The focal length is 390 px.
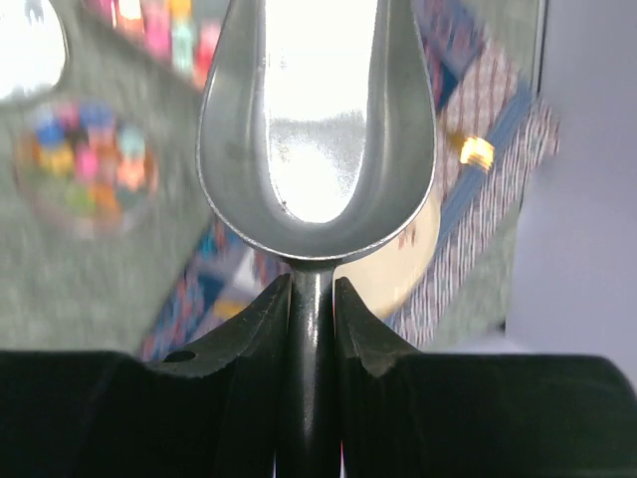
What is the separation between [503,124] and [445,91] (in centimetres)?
12.0

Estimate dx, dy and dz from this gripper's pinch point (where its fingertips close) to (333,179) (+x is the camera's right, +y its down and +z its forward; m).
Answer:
(0.008, -0.041, 0.003)

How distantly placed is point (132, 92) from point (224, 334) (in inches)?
12.35

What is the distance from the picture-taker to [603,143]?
51.1 cm

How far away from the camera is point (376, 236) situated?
5.05 inches

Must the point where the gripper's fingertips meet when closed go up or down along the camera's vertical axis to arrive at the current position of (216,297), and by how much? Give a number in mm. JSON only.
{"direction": "down", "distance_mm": 46}

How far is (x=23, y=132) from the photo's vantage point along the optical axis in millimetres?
303

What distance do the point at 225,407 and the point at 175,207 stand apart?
0.358 m

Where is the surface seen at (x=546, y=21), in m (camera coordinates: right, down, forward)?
(0.304, -0.297, 0.533)

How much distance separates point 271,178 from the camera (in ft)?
0.494

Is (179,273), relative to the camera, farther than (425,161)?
Yes

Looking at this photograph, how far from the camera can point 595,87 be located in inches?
19.85

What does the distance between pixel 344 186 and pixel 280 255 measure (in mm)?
44

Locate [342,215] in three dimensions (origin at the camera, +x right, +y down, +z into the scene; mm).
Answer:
(6, -8, 149)

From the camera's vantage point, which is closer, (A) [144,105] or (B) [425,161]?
(B) [425,161]

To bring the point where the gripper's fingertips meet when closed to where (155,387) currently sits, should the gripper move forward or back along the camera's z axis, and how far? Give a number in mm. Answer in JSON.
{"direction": "back", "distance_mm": 116}

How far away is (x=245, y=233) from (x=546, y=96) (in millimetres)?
598

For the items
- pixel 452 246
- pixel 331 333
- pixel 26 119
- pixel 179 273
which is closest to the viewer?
pixel 331 333

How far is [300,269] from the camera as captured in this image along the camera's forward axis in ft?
0.414

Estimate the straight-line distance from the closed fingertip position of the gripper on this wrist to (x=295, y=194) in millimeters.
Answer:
35

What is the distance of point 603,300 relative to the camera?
0.550 metres

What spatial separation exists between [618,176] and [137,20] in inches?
22.45

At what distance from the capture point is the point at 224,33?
0.143 metres

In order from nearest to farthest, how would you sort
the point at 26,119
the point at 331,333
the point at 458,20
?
the point at 331,333, the point at 26,119, the point at 458,20

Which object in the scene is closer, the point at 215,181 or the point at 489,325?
the point at 215,181

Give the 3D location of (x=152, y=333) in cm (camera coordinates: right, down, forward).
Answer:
(-17.5, 9.6, 39.2)

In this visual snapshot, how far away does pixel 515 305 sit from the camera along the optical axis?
0.689 meters
